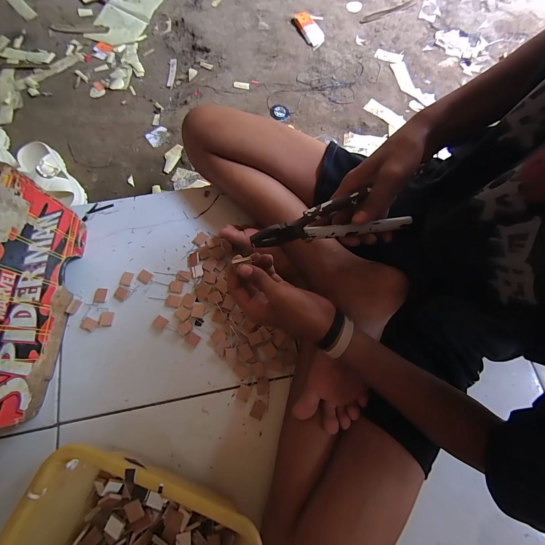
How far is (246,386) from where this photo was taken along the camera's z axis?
1.465 ft

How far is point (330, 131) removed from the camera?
28.89 inches

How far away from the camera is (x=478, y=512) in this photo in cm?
40.7

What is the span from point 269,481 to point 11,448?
1.293 feet

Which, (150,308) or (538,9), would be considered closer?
(150,308)

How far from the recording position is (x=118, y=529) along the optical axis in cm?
35.8

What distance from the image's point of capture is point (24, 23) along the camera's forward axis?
91.3cm

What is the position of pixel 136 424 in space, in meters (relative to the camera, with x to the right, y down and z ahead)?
(-0.214, 0.239, 0.425)

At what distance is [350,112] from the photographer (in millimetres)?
743

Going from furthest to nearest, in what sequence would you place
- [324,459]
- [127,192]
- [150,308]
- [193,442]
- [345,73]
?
1. [345,73]
2. [127,192]
3. [150,308]
4. [193,442]
5. [324,459]

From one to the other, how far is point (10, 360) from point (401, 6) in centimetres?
132.5

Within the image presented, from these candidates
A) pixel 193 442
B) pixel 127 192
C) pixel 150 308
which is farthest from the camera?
pixel 127 192

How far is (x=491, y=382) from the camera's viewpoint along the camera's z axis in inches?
19.18

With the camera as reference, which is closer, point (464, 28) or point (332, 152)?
point (332, 152)

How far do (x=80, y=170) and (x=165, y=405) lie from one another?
2.098ft

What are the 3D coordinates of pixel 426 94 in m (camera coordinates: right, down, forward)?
(0.436, -0.506, 0.768)

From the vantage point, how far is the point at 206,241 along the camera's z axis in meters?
0.522

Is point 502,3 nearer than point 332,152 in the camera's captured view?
No

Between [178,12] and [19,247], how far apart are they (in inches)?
37.68

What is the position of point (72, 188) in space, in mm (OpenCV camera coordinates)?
(-474, -198, 639)

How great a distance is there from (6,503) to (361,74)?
1187 millimetres

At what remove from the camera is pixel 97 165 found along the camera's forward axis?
0.712m

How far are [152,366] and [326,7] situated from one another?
3.762ft
